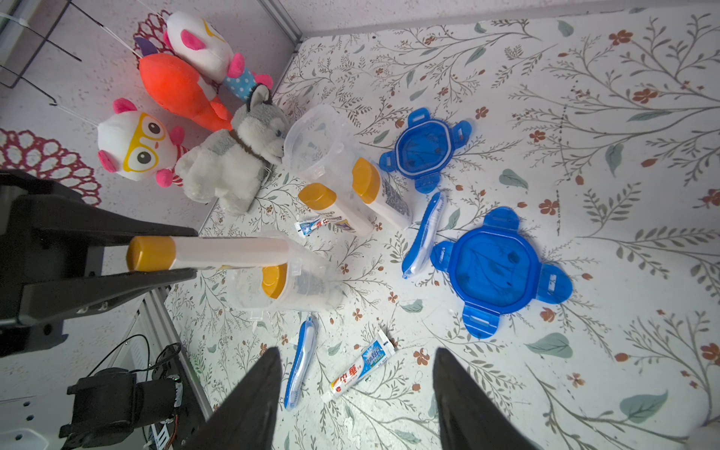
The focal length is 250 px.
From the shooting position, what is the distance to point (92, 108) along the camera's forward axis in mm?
477

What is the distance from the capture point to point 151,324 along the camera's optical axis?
0.609 meters

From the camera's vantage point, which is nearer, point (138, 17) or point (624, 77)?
point (624, 77)

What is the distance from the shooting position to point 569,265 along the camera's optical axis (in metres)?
0.240

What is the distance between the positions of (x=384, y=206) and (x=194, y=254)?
17.8 cm

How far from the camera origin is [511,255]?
0.263 meters

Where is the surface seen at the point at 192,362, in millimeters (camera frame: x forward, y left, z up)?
(486, 319, -256)

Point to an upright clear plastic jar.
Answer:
(311, 290)

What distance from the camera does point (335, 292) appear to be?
1.128 feet

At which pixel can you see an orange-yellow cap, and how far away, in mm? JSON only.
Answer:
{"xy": [153, 254], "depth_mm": 171}

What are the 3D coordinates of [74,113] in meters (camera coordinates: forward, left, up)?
(0.465, 0.525, 0.184)

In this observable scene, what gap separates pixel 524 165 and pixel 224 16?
0.698 m

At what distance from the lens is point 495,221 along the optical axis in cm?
28.2

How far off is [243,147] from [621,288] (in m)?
0.552

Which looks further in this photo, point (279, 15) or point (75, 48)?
point (279, 15)

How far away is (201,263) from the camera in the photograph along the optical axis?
0.197 meters

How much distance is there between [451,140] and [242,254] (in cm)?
28.4

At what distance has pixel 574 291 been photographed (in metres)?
0.232

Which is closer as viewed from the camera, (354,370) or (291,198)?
(354,370)
